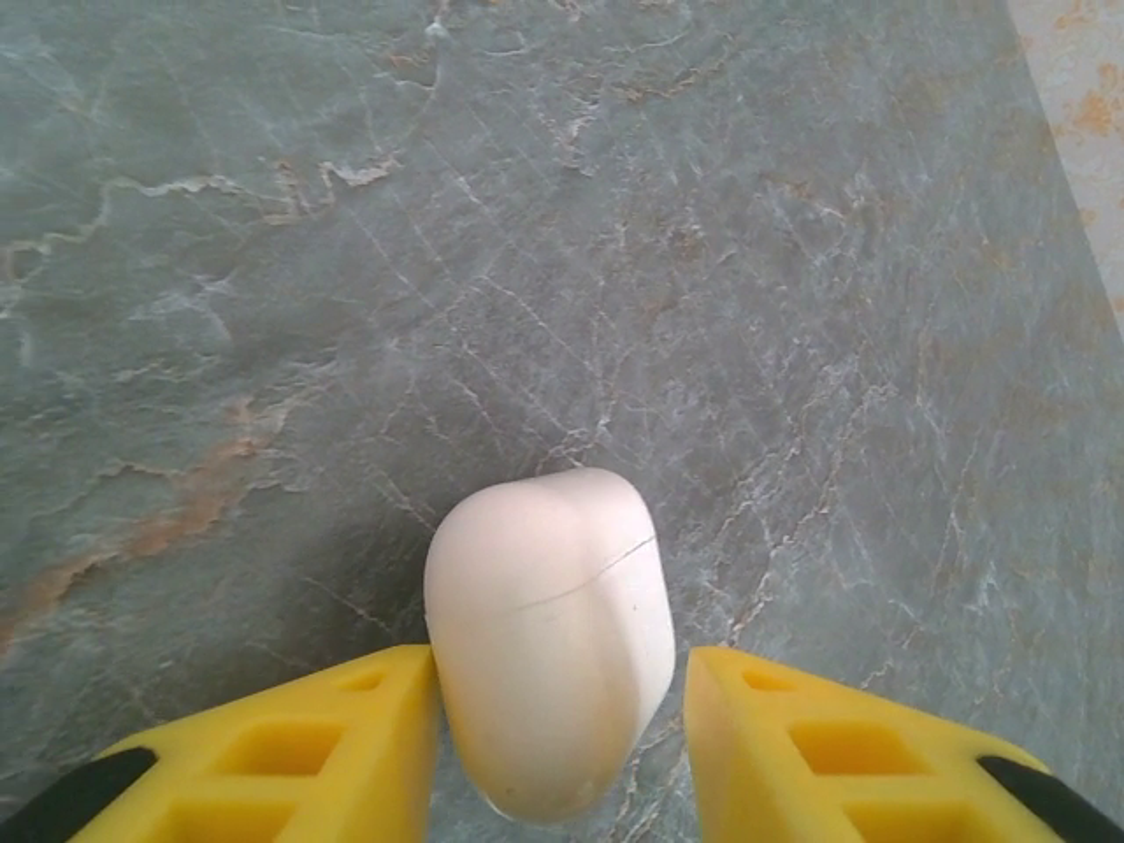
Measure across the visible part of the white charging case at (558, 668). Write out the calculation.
Actual size ≈ 4.4 cm
Opposite edges: (521, 482), (586, 807)
Size in pixels = √((586 − 521)² + (807 − 482)²) = 331 px
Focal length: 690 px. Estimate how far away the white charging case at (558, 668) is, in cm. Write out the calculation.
Distance from the camera = focal length × actual size ÷ size in pixels = 690 × 4.4 ÷ 331 = 9.2 cm
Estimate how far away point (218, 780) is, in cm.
5.7
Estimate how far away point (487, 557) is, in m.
0.090
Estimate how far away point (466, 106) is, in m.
0.145
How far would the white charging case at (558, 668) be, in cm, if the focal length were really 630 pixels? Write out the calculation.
Distance from the camera = focal length × actual size ÷ size in pixels = 630 × 4.4 ÷ 331 = 8.4 cm
